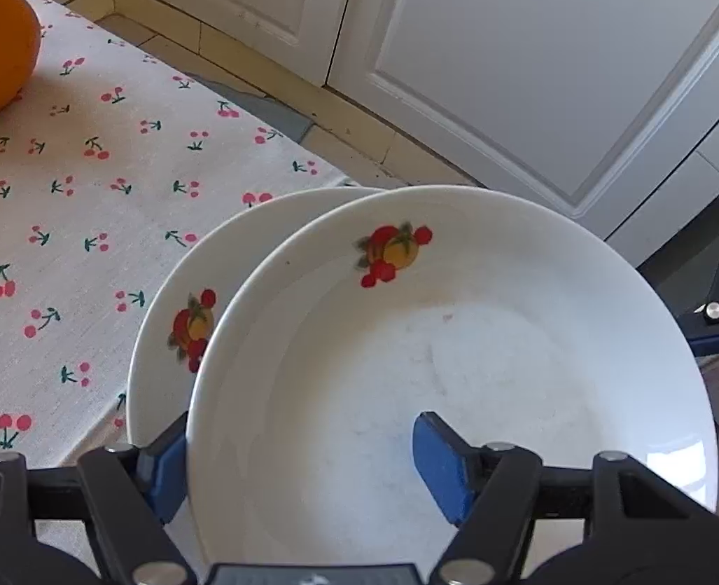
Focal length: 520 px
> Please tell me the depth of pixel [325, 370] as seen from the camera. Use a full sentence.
From where the picture was taken, pixel [325, 370] is about 6.1 inches away.
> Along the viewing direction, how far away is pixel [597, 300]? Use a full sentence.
In this image, the depth of pixel [597, 300] is roughly 7.0 inches.
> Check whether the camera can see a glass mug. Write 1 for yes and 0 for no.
0
